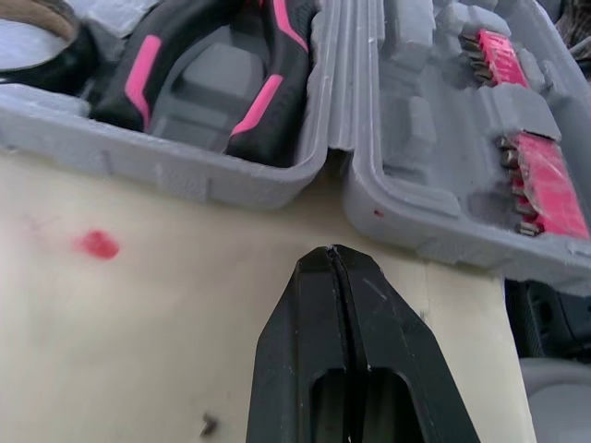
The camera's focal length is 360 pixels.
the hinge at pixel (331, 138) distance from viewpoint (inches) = 4.0
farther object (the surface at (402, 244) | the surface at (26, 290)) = surface at (402, 244)
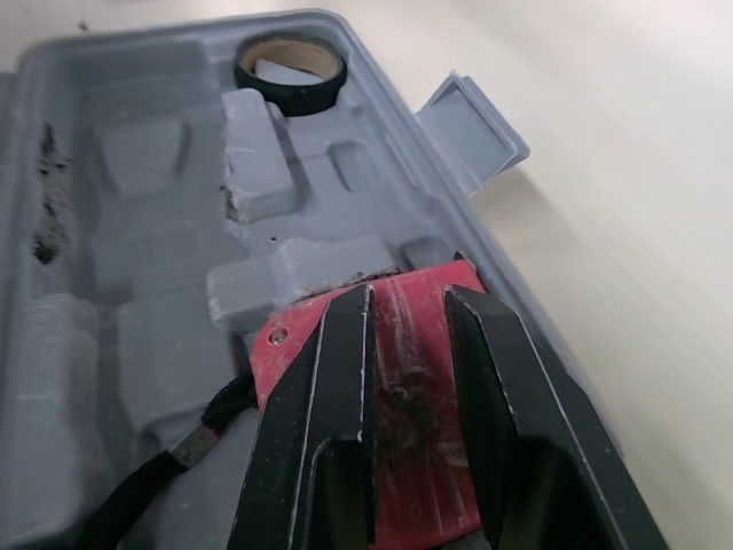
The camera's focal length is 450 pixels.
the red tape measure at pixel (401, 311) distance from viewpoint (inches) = 4.0
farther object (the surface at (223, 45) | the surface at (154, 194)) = surface at (223, 45)
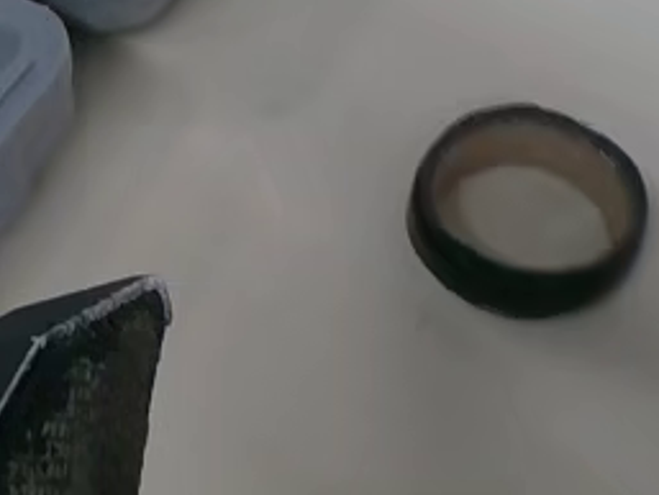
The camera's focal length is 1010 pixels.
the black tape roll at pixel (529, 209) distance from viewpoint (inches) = 7.6
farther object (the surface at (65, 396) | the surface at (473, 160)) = surface at (473, 160)
